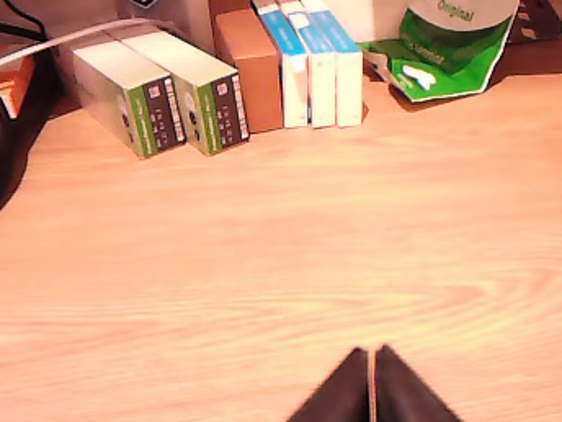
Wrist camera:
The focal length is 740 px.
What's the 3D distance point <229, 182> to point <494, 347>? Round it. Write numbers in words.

Twenty-one centimetres.

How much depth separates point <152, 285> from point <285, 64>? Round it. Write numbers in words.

Eleven centimetres.

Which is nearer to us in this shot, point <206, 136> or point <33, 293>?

Point <33, 293>.

